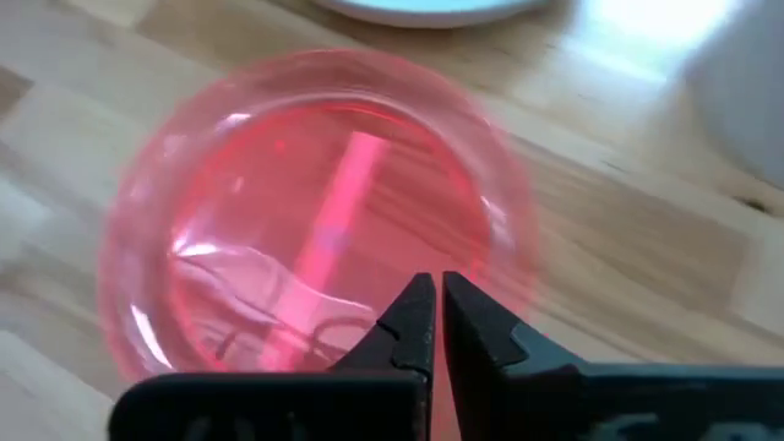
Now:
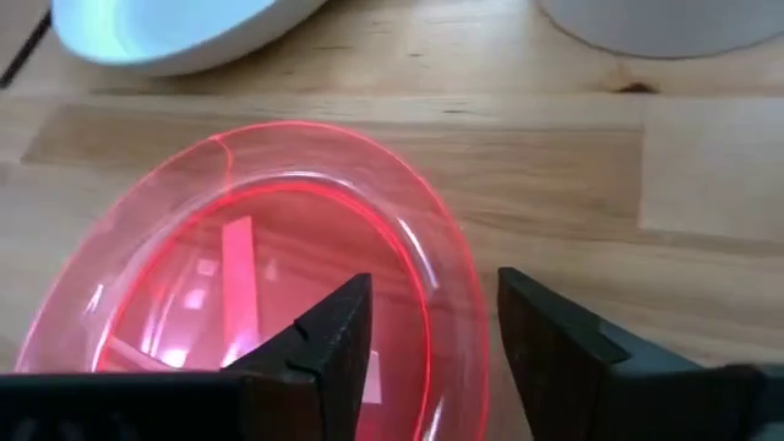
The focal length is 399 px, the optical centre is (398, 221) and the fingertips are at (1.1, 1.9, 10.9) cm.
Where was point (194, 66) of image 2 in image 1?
[372, 18]
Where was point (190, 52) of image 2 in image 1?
[384, 10]
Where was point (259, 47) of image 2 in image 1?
[449, 27]
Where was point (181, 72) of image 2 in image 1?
[359, 17]
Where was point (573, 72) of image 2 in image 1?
[708, 170]
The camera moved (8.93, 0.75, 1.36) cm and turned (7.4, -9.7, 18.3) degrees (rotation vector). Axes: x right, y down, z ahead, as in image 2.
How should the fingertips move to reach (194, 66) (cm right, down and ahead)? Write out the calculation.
Same point in image 1: (372, 18)
Lens distortion: small
Without the rotation = (372, 18) rotated by (-7.4, 9.7, -18.3) degrees = (387, 87)
Disparity in x = 387 - 194 = 193 px
Pixels from centre = 387 - 398 = -11 px
Depth = (focal length × move right - pixels from centre × move ahead) / disparity = (399 × 8.93 - (-11) × 1.36) / 193 = (3563.07 - (-14.96)) / 193 = 3578.03 / 193 = 18.5 cm
Right of the camera ≈ -9.6 cm
Down from the camera ≈ -7.3 cm
From the fingertips = (right, down, depth) - fingertips = (-9.6, -7.3, 18.5) - (1.1, 1.9, 10.9) = (-10.7, -9.2, 7.6) cm
If I closed now, would that point be between the fingertips? no
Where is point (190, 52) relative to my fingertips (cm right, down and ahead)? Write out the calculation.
Same point in image 1: (384, 10)
Lens distortion: small
Without the rotation = (384, 10) rotated by (-7.4, 9.7, -18.3) degrees = (396, 76)
Disparity in x = 396 - 190 = 206 px
Pixels from centre = 396 - 398 = -2 px
Depth = (focal length × move right - pixels from centre × move ahead) / disparity = (399 × 8.93 - (-2) × 1.36) / 206 = (3563.07 - (-2.72)) / 206 = 3565.79 / 206 = 17.3 cm
Right of the camera = (x - centre x) × depth / focal length = (190 - 398) × 17.3 / 399 = -9.0 cm
Down from the camera = (y - centre y) × depth / focal length = (52 - 221) × 17.3 / 399 = -7.3 cm
From the fingertips = (right, down, depth) - fingertips = (-9.0, -7.3, 17.3) - (1.1, 1.9, 10.9) = (-10.1, -9.2, 6.4) cm
If I closed now, would that point be between the fingertips? no
